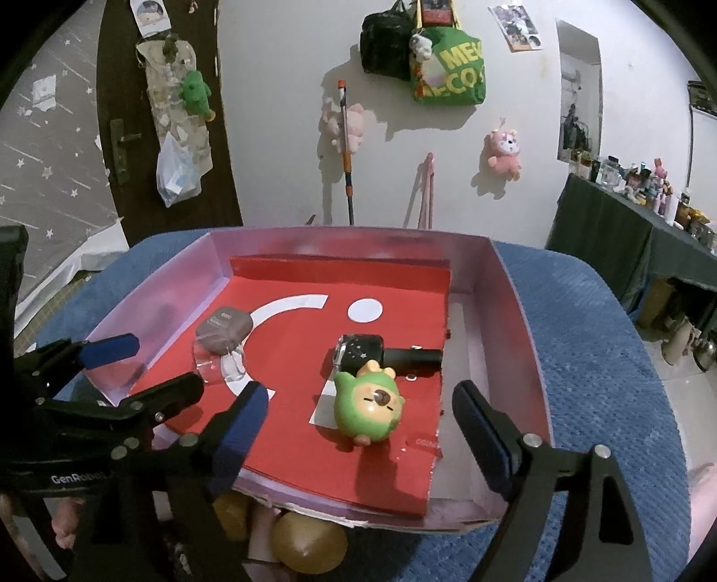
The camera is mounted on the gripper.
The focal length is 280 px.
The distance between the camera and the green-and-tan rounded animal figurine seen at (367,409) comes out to 14.5 cm.
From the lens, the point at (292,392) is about 19.6 cm away.
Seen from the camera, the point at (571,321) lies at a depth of 23.4 cm.
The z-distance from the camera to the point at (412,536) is 11.1 cm.
